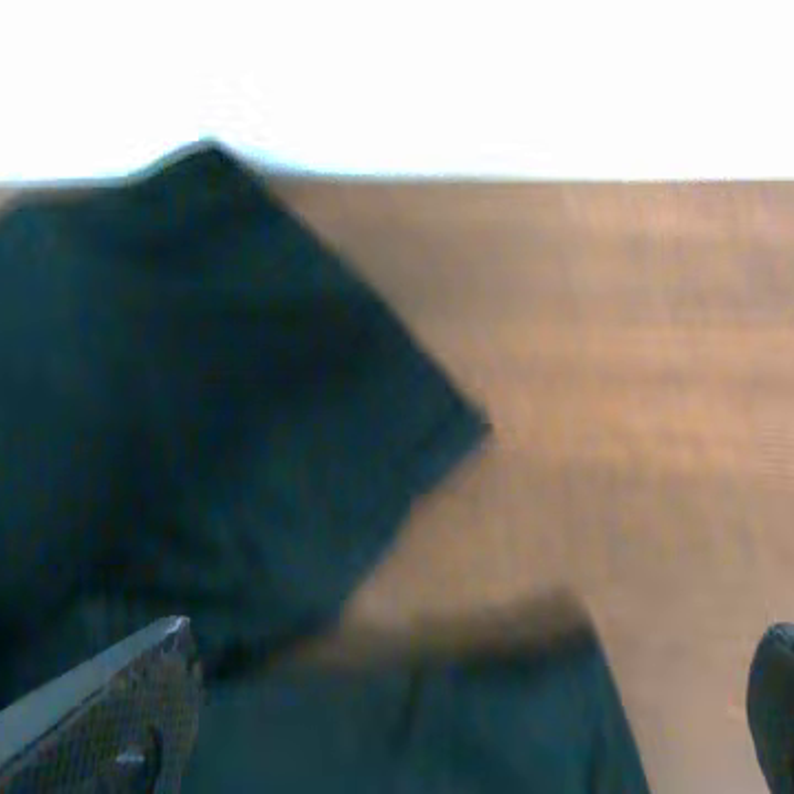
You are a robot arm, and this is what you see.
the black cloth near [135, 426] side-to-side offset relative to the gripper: left 16 centimetres
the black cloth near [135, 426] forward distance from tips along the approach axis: 23 centimetres
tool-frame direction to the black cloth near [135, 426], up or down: down
